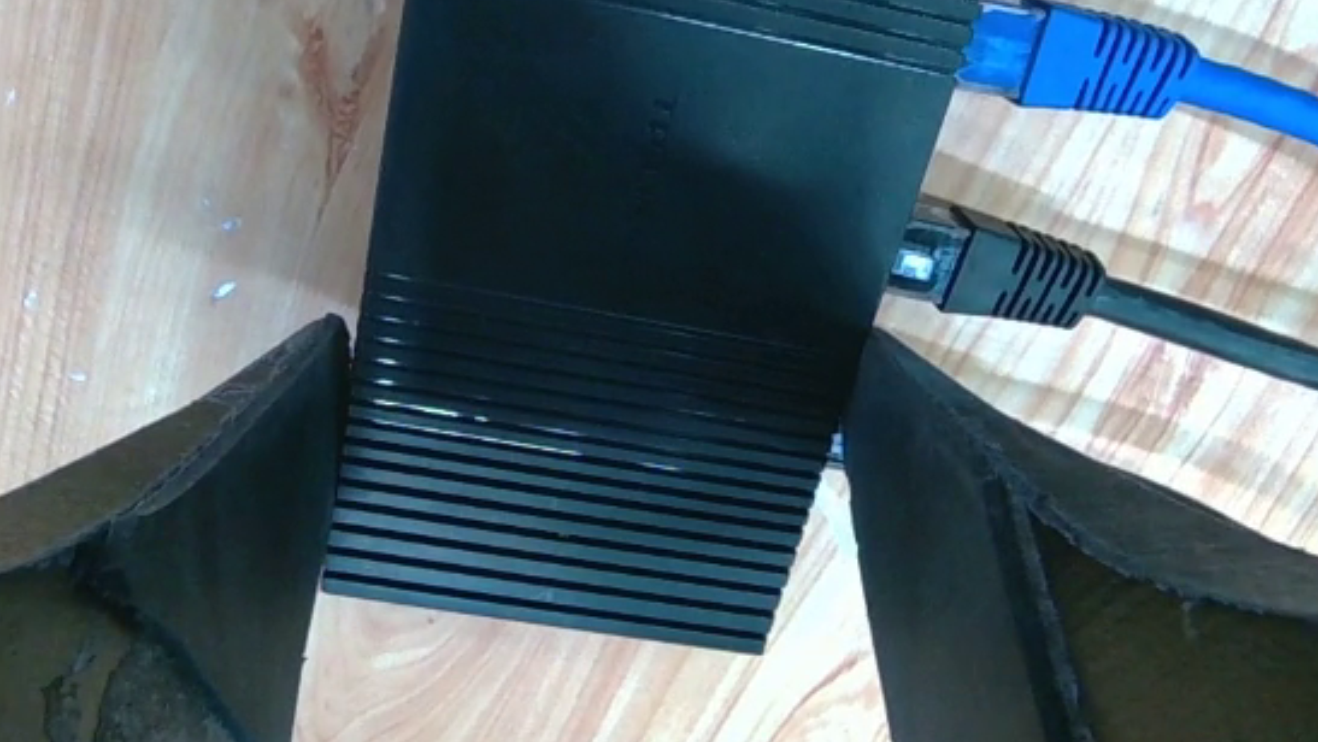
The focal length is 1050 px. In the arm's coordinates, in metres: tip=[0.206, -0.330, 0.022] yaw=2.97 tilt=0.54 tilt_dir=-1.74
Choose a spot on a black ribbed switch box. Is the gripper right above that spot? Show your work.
Black ribbed switch box: pixel (675, 116)
Spot straight below the gripper: (596, 343)
Gap right in the picture ≈ 0.009 m
Gap up in the picture ≈ 0.037 m
Picture right, in the arm's axes = (cos(yaw), sin(yaw)) = (cos(2.97), sin(2.97)) = (-0.985, 0.171)
Picture up, in the arm's axes = (-sin(yaw), cos(yaw)) = (-0.171, -0.985)
Move = gap right × picture right + gap up × picture up = 0.009 × (-0.985, 0.171) + 0.037 × (-0.171, -0.985) = (-0.015, -0.035) m
Target = tip + move = (0.206, -0.330) + (-0.015, -0.035) = (0.191, -0.365) m
Distance to move = √((-0.015)² + (-0.035)²) = 0.038 m
Lined up (within 0.02 m)? 0.038 ≥ 0.02, so no
